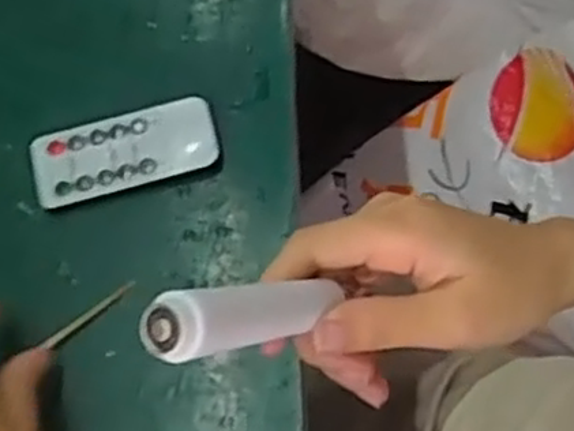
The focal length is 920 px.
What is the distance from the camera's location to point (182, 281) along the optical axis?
420mm

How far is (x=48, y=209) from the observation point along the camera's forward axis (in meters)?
0.438

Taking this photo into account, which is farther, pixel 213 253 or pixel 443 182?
pixel 443 182

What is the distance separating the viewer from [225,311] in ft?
0.878

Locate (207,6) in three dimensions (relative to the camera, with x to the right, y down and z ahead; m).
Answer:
(-0.041, -0.109, 0.482)

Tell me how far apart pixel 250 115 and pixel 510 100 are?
33.5 cm

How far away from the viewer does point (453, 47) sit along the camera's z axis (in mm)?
815

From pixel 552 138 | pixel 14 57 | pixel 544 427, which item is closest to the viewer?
pixel 14 57

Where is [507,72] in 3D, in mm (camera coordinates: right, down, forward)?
(176, -114, 716)

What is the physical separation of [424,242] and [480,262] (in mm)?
23

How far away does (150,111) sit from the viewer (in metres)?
0.449

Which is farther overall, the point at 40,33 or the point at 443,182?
the point at 443,182

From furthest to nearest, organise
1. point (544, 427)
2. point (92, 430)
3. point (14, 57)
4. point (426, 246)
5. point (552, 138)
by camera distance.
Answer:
point (552, 138)
point (544, 427)
point (14, 57)
point (92, 430)
point (426, 246)

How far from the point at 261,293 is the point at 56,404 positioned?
0.158 m

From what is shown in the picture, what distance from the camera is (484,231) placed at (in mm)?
332

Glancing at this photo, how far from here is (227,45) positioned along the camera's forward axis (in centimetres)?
46.8

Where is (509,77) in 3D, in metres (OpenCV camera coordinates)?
(0.177, -0.110, 0.715)

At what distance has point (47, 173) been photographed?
1.452 feet

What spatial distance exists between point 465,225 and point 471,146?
0.418 m

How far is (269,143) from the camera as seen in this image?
0.439m

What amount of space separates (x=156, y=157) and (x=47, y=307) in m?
0.084

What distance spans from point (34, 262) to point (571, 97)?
426 mm

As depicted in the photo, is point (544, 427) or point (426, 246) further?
point (544, 427)
